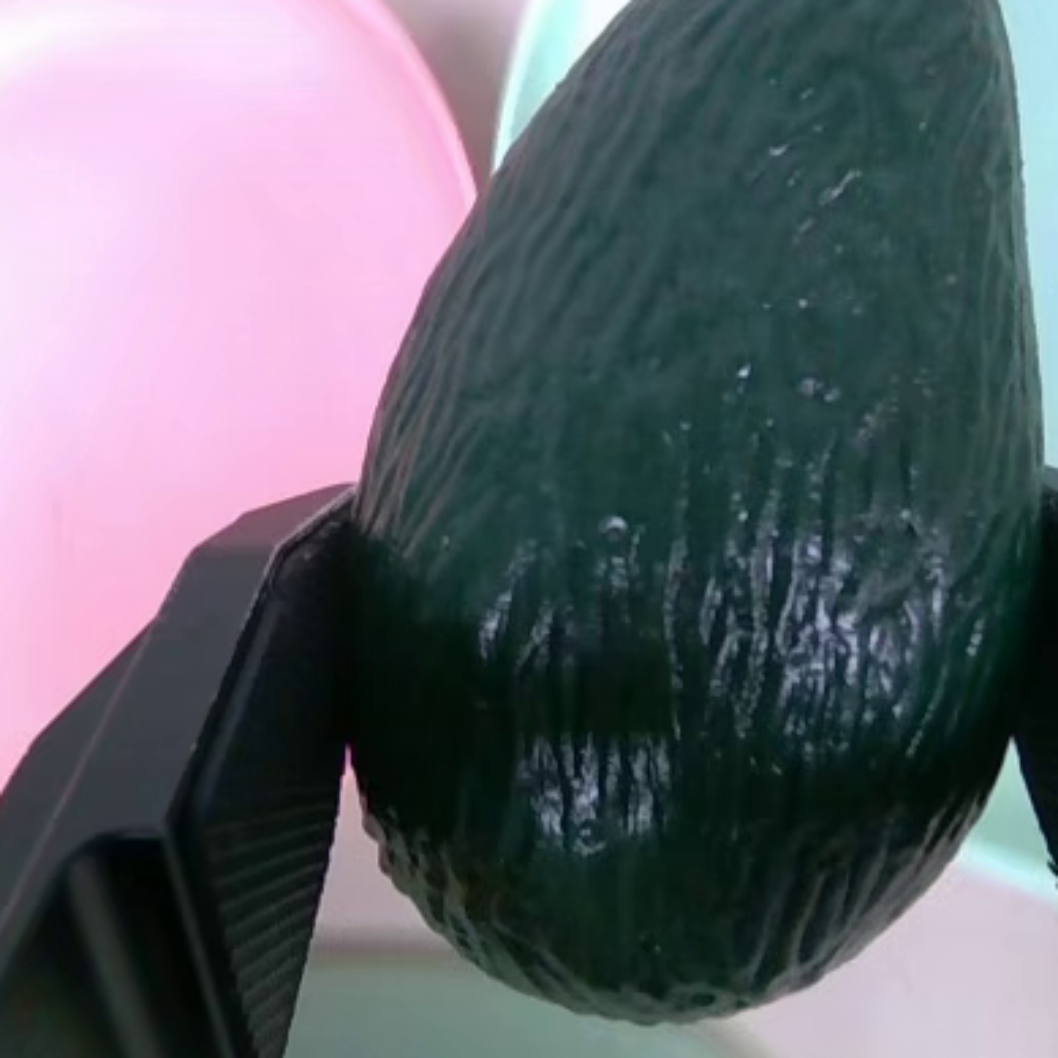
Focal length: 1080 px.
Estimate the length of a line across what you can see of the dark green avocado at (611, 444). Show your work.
Real size ≈ 5.1 cm
Edge pixels: (372, 440), (1041, 452)
Size in the image = √((1041 − 372)² + (452 − 440)²) = 669 px
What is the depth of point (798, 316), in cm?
7.4
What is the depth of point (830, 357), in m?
0.073
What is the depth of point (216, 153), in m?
0.212
